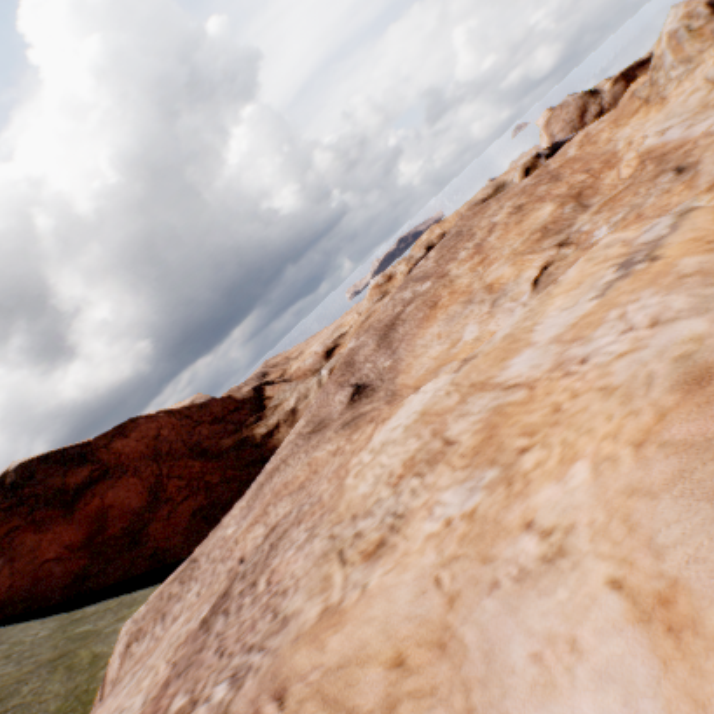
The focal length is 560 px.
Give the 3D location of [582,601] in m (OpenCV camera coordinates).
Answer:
(1.44, 1.59, 3.86)

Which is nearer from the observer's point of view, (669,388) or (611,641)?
(611,641)

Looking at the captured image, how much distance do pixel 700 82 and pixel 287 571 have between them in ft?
66.7

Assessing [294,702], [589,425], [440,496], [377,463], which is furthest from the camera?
[377,463]

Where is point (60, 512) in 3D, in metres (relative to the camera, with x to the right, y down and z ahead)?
(-13.49, 7.03, 24.29)

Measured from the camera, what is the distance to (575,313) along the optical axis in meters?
7.79

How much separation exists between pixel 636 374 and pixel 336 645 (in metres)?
3.80

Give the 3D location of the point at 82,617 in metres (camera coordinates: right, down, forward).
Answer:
(-9.30, 8.77, 18.32)

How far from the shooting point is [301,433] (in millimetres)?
16315

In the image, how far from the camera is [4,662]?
1512cm

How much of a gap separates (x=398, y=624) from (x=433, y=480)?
2.04 metres

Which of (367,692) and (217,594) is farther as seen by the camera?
(217,594)

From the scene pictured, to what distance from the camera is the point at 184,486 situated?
26.4 m

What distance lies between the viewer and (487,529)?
5.24 metres

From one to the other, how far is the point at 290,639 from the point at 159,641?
4.55m

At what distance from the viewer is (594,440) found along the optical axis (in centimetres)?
522

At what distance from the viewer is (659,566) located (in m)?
3.66

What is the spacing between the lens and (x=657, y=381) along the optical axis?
5.29 meters

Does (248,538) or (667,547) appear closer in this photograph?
(667,547)

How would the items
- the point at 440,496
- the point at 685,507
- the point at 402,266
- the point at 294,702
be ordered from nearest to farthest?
the point at 685,507 → the point at 294,702 → the point at 440,496 → the point at 402,266

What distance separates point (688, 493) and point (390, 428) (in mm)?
5799

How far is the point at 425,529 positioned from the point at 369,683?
5.81 ft

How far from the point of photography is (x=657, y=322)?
242 inches
